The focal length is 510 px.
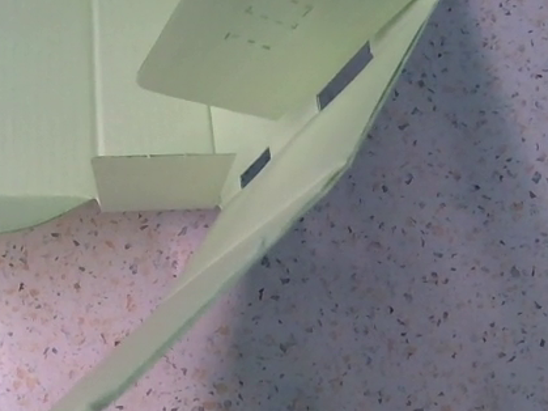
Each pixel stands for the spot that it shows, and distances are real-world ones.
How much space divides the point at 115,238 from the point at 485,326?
14.1 cm

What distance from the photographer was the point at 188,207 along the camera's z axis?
0.186 m

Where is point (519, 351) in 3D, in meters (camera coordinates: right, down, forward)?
(0.090, 0.054, 0.191)

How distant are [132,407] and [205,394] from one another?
0.026 meters

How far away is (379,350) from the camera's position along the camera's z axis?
0.185 meters

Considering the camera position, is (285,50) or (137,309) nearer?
(285,50)

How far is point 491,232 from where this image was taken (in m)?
0.204

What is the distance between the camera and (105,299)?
0.178m

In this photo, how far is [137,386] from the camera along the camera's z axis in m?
0.171

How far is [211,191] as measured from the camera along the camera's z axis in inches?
6.91

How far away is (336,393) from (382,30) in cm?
12.8

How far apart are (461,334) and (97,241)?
0.138 m

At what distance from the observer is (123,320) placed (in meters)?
0.176

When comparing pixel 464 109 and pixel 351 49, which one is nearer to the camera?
pixel 351 49

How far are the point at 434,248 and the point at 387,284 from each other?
2.4 cm

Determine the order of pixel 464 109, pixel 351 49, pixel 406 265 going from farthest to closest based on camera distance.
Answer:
pixel 464 109, pixel 406 265, pixel 351 49

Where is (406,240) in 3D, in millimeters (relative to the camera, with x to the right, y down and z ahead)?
(50, 13, 198)

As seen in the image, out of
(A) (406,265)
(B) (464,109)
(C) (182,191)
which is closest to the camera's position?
(C) (182,191)

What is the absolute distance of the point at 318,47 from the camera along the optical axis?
0.335 feet

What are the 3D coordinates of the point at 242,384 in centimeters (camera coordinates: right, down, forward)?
(-1.1, 6.3, 17.5)

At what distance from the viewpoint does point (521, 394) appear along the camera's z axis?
0.187 metres

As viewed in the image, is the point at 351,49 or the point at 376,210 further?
the point at 376,210

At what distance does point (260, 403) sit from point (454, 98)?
0.143 metres
